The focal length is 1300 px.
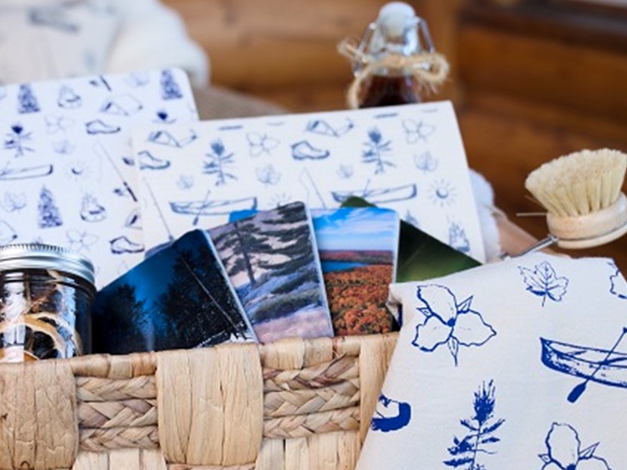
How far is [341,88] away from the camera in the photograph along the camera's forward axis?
2.53 m

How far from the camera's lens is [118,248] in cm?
87

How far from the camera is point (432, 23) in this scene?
2.49 metres

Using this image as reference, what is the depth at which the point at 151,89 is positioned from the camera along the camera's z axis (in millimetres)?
1000

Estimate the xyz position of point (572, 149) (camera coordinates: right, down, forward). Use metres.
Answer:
(0.42, -0.14, 2.13)

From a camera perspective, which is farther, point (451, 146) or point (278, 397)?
point (451, 146)

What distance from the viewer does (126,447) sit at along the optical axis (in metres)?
0.68

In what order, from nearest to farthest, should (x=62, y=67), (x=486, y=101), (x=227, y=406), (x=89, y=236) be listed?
(x=227, y=406)
(x=89, y=236)
(x=62, y=67)
(x=486, y=101)

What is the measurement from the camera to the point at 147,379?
676 mm

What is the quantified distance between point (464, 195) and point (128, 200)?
0.23m

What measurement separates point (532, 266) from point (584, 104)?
1480mm

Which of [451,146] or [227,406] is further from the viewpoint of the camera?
[451,146]

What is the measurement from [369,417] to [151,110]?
0.37 m

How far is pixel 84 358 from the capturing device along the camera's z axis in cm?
66

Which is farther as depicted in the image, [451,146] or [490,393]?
[451,146]

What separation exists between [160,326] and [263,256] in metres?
0.08

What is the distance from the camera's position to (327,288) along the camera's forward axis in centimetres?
79

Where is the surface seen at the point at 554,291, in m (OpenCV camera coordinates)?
(0.13, 0.03, 0.73)

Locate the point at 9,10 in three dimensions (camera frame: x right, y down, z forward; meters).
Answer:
(-0.38, -0.28, 1.63)

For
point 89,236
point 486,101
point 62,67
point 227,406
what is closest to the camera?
point 227,406

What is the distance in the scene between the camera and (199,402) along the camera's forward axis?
0.68m

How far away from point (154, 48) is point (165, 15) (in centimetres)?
9

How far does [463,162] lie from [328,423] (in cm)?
26
